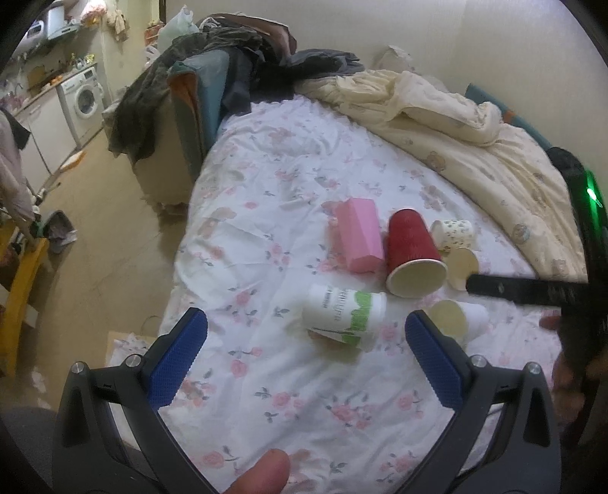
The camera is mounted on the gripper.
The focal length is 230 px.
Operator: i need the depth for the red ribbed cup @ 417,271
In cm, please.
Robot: Roughly 27.6 centimeters.
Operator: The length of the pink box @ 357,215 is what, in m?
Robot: around 0.108 meters
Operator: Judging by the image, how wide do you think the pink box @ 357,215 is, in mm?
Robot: 57 millimeters
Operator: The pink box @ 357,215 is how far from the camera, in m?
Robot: Somewhere near 0.321 meters.
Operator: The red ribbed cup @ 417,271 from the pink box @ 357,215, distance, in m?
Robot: 0.113 meters or so.
